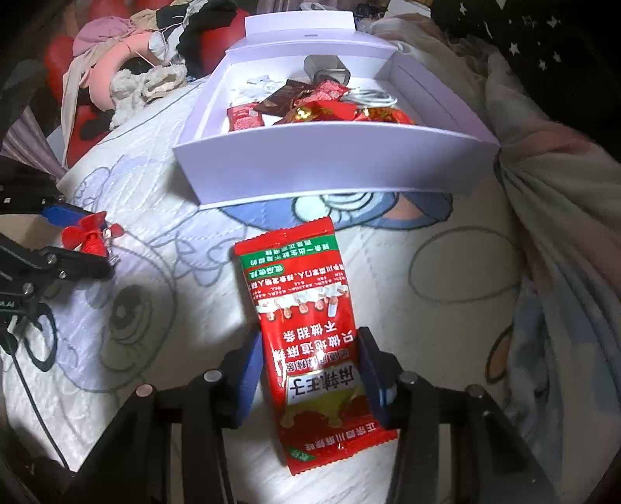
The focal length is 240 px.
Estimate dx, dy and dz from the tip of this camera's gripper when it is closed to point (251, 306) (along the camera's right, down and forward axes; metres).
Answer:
(-0.034, -0.014, 0.004)

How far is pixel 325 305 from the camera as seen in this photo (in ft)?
0.387

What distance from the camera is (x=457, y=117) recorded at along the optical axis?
15.1 centimetres

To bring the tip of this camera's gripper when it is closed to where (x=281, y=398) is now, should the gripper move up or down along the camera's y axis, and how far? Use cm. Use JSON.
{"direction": "down", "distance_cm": 2.6}

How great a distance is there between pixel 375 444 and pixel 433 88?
0.300m

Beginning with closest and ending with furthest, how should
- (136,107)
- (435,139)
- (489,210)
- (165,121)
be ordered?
(435,139), (489,210), (165,121), (136,107)

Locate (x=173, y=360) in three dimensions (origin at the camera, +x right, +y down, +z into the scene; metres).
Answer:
(-0.082, 0.056, 0.120)

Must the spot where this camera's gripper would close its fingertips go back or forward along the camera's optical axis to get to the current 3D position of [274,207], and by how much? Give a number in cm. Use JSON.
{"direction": "forward", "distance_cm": 2.7}

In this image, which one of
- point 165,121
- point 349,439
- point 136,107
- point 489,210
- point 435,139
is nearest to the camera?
point 349,439

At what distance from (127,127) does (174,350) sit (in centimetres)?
26.5

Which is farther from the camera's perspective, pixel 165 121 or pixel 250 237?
pixel 165 121

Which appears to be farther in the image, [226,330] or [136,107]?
[136,107]

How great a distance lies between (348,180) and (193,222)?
0.112 metres

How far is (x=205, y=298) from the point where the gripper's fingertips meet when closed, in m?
0.067

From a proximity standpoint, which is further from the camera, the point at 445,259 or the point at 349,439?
the point at 445,259

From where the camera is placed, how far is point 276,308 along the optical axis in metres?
0.116

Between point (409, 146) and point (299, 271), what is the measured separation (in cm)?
10.1

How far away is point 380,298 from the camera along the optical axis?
0.132 metres

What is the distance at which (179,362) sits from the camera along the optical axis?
12.0 centimetres

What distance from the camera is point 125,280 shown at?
13.6 centimetres

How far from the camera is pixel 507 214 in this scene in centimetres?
17.2

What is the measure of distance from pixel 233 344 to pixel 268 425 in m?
0.050

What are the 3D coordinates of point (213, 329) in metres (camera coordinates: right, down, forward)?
(-0.056, 0.035, 0.128)

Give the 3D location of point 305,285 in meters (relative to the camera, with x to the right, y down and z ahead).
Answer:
(-0.002, 0.009, 0.121)

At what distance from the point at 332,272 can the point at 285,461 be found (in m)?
0.111

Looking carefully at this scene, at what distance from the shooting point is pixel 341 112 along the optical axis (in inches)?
5.79

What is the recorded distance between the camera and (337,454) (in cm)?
9.1
